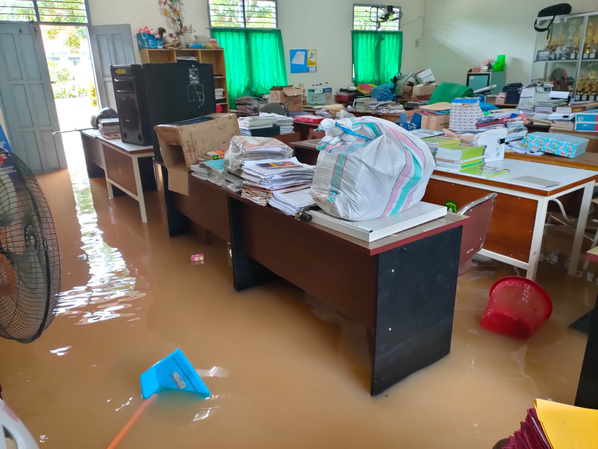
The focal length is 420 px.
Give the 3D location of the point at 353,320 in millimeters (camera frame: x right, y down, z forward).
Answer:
(223, 394, 1735)

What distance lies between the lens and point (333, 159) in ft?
4.93

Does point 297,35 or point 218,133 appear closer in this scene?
point 218,133

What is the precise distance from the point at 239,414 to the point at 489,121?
2.47 meters

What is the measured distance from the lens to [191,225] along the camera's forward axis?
134 inches

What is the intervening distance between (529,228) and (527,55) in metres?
6.15

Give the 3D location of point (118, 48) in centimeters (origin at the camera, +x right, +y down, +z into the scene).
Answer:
(-250, -243, 582)

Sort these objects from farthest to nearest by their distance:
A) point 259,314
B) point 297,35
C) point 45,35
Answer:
point 297,35, point 45,35, point 259,314

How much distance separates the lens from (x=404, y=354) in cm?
169

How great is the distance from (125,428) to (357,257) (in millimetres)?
1066

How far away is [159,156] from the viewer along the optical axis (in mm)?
3119

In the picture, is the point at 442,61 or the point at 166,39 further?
the point at 442,61

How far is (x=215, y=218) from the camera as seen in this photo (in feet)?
8.61

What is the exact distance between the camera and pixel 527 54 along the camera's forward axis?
22.7 feet

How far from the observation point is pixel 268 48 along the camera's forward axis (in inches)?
275

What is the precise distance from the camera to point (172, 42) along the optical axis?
5816mm

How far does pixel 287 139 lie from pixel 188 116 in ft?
2.62

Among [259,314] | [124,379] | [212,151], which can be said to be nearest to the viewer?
[124,379]

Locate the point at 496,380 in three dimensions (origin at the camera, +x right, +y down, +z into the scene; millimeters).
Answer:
(810, 638, 1723)

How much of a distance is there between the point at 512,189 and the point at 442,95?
10.4ft

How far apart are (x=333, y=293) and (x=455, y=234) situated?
0.56 metres

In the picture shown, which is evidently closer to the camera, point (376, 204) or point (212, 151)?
point (376, 204)

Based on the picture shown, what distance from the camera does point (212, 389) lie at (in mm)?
1717
